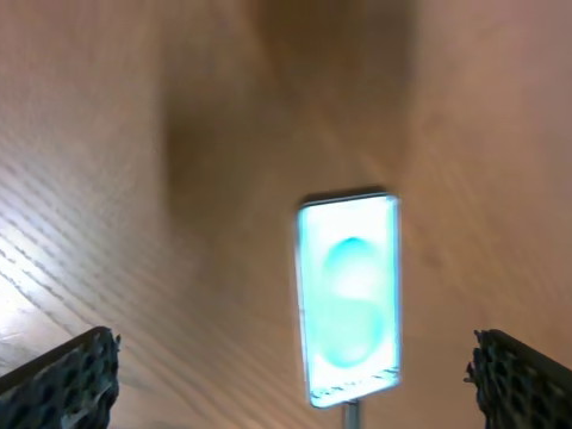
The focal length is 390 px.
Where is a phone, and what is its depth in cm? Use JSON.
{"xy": [349, 297], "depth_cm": 26.3}
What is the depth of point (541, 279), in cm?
34.9
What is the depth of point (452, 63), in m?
0.274
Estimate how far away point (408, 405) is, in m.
0.310
